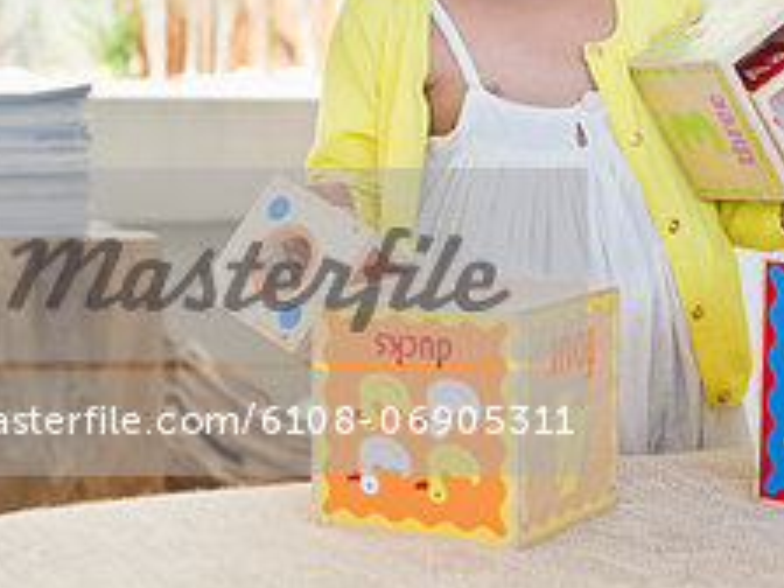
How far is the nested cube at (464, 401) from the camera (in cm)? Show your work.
Edge pixels: (311, 416), (617, 416)
Physical span ≈ 15.0 cm
Span in the image = 617 - 311 = 306 px
Focal length ≈ 1830 px
Distance from the camera = focal length * physical span / span in the image = 1830 * 15.0 / 306 = 89.7 cm
